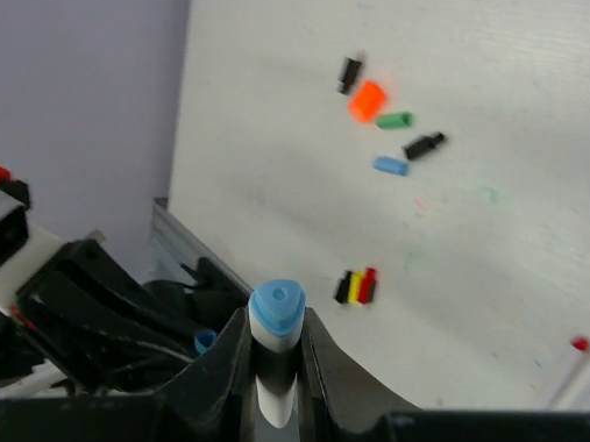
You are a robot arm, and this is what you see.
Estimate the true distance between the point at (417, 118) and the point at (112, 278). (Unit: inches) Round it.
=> 11
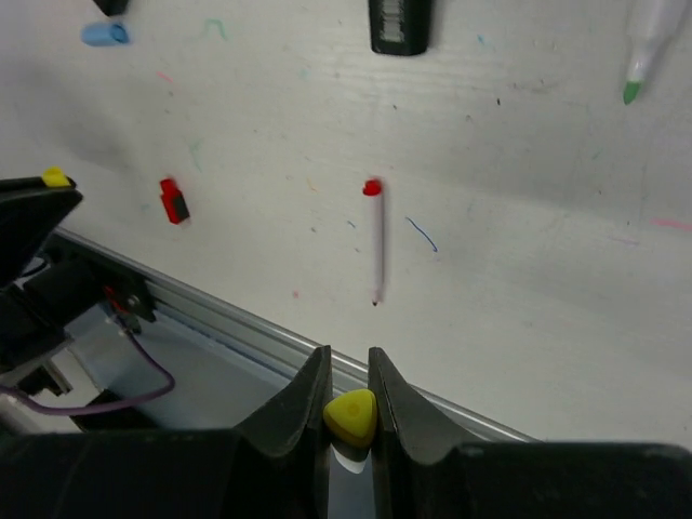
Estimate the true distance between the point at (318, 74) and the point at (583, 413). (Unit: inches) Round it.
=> 9
